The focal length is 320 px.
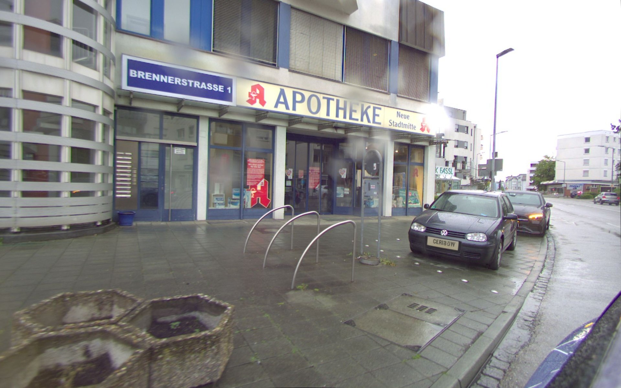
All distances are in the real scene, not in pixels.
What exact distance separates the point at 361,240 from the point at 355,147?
9.00 m

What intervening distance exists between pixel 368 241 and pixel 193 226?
4704mm

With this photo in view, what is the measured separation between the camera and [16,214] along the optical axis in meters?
5.83

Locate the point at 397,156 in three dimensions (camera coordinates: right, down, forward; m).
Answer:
(3.86, -1.38, 13.59)

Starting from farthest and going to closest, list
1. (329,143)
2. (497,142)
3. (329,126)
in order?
(497,142) > (329,143) > (329,126)

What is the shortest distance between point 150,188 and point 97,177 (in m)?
1.98

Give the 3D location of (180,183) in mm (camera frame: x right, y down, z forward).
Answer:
(-4225, -231, 10773)

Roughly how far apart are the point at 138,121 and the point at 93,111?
3.49 m

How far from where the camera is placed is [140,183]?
8.85 m

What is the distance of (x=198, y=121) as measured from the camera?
956 cm

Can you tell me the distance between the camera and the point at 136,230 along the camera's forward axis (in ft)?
24.5

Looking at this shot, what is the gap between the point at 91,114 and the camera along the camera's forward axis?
22.0ft

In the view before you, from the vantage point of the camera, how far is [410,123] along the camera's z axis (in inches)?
526

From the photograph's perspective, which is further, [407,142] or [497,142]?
[497,142]

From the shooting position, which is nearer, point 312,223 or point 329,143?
point 312,223

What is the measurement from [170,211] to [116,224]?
4.91 feet

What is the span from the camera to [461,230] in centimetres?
602

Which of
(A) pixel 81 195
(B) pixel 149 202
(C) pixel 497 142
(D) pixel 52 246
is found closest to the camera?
(D) pixel 52 246

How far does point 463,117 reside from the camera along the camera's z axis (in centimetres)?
6448

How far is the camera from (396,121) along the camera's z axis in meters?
13.0

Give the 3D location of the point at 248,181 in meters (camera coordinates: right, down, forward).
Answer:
(-1.87, -0.28, 10.40)

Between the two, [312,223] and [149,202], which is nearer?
[149,202]

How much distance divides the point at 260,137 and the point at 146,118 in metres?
4.71
